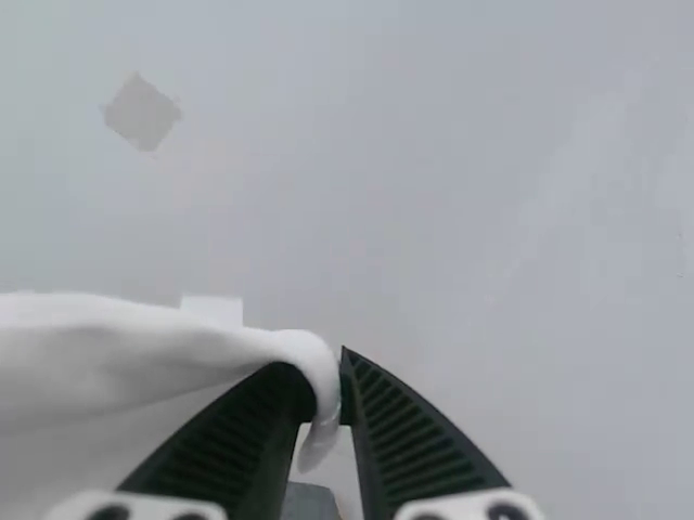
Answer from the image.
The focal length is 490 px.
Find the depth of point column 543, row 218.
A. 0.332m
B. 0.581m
B
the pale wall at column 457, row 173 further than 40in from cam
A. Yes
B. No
B
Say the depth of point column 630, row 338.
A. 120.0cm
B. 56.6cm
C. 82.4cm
B
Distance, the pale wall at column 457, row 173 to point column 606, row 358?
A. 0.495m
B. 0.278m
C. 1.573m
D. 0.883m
B
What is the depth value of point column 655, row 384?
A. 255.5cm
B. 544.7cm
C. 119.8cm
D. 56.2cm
D
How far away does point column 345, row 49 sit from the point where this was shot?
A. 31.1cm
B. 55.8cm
B
